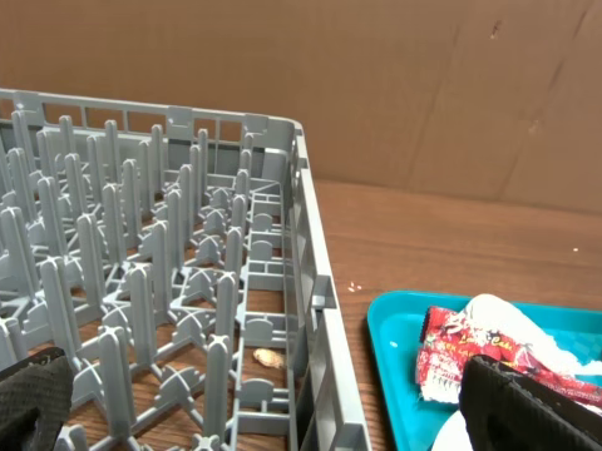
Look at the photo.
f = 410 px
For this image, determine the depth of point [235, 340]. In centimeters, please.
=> The camera is 31.6 cm from point [235, 340].
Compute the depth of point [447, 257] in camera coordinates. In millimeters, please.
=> It's 476 mm away.
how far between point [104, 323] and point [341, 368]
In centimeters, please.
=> About 18.6 cm apart.
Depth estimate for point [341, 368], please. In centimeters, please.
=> Somewhere near 18.0 cm.
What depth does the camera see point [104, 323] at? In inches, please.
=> It's about 11.0 in away.
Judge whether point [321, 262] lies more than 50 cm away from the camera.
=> no
